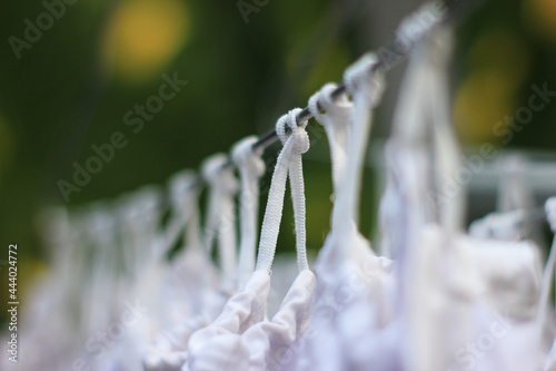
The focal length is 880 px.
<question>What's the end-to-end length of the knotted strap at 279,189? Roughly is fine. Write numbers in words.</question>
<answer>Sixty-one millimetres.</answer>
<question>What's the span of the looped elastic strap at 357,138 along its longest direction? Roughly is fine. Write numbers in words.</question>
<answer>Sixty-six millimetres.</answer>
